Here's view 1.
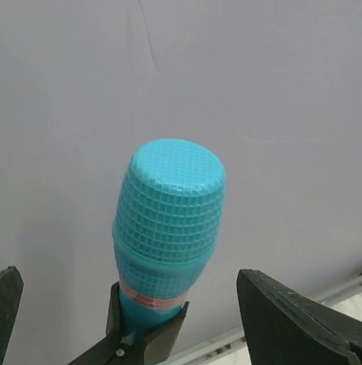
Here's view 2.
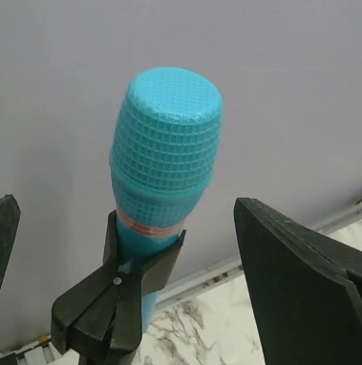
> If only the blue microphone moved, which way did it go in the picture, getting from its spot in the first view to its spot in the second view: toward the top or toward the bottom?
toward the top
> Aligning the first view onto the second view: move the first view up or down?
up
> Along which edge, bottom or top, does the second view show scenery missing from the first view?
bottom
